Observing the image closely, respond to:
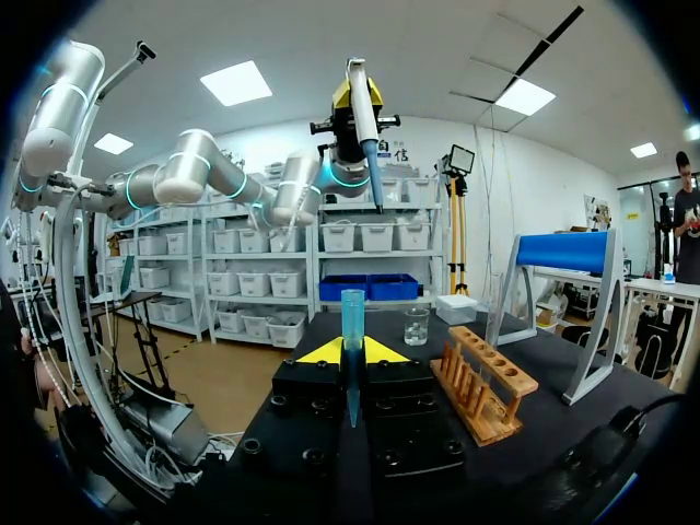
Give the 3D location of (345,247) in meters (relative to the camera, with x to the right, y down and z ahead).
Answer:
(-0.081, -0.063, 1.947)

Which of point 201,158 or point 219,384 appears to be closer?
point 201,158

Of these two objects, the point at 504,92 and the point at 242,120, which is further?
the point at 242,120

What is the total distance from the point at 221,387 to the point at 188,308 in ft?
5.268

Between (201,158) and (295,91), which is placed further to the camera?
(295,91)

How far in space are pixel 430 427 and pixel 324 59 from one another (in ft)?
7.527

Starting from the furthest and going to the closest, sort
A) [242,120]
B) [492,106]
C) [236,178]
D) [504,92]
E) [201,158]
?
1. [242,120]
2. [492,106]
3. [504,92]
4. [236,178]
5. [201,158]

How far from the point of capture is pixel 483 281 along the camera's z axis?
8.162ft

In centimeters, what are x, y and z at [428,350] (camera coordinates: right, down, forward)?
(17.4, 22.5, 49.3)

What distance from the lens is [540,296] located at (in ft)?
7.982

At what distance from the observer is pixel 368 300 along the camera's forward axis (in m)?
1.940

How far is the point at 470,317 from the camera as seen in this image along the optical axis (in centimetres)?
65.0

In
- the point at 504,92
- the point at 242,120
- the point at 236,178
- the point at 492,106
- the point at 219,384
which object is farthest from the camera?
the point at 242,120

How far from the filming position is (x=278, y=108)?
221.3 cm

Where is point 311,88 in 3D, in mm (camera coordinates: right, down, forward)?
(-450, -1727, 1900)

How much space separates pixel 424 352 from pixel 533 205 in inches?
126.34

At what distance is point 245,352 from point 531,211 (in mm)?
3867

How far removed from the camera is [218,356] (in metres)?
1.762

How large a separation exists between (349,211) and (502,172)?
7.017 feet

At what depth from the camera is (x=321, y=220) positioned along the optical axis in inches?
87.05

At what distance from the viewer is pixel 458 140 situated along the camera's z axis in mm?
2460

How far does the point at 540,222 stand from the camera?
247.2cm

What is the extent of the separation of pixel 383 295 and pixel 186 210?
90.29 inches
